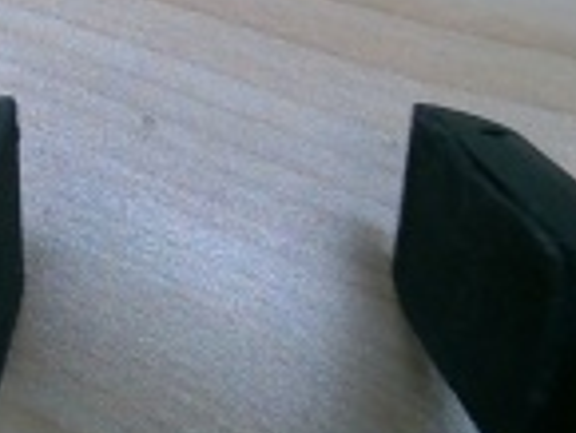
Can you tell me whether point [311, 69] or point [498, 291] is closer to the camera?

point [498, 291]

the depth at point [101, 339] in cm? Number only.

10.3

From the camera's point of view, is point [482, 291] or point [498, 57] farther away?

point [498, 57]

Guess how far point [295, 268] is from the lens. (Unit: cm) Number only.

11.1

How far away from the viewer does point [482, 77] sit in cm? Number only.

12.9

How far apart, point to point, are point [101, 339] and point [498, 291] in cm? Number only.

4.8

